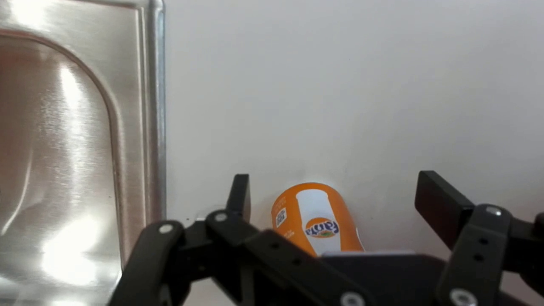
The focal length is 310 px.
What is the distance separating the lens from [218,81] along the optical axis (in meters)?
0.20

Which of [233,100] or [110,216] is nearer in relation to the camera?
[233,100]

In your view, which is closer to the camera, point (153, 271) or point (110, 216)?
point (153, 271)

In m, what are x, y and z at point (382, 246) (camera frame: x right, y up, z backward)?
(0.088, -0.080, -0.255)

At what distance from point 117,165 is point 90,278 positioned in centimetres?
11.7

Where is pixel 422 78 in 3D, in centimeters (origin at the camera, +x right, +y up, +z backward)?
(9.5, 4.5, -19.9)

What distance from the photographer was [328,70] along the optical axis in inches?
7.67

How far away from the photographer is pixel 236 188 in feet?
0.46

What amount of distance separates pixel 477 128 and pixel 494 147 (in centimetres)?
2.2

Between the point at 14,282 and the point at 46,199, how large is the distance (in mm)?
97

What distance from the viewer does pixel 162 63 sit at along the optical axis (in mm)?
189

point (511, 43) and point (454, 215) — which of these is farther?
point (511, 43)

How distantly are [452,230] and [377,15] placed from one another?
12.6cm

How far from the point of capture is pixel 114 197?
230 millimetres

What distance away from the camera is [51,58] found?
19.0 cm

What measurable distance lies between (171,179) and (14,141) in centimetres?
10.8

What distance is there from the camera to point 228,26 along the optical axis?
0.18 metres

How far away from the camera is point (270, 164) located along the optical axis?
22.0 centimetres

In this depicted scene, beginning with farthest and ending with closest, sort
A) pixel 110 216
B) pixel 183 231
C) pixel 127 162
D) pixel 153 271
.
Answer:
pixel 110 216 > pixel 127 162 > pixel 183 231 > pixel 153 271

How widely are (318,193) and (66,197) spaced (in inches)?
7.29

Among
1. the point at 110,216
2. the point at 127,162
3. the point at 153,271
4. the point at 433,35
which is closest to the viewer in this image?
the point at 153,271

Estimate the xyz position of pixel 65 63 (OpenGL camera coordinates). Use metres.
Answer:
(-0.129, 0.053, -0.191)

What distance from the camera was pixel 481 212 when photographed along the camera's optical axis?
10.9cm
